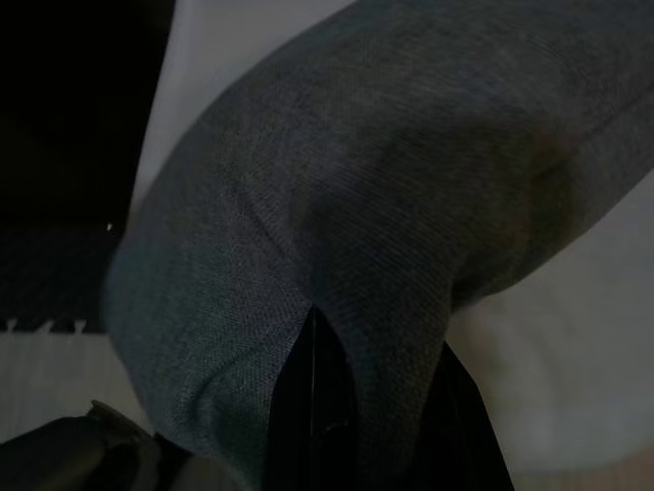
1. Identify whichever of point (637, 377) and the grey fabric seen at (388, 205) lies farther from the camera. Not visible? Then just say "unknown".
point (637, 377)
